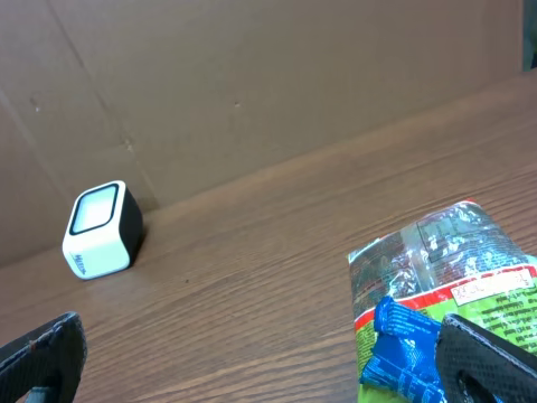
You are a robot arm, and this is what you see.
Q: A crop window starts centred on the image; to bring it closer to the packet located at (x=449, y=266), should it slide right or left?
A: Right.
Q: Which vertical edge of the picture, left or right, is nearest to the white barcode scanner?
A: Left.
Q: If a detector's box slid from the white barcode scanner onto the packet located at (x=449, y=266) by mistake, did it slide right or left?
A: Right.
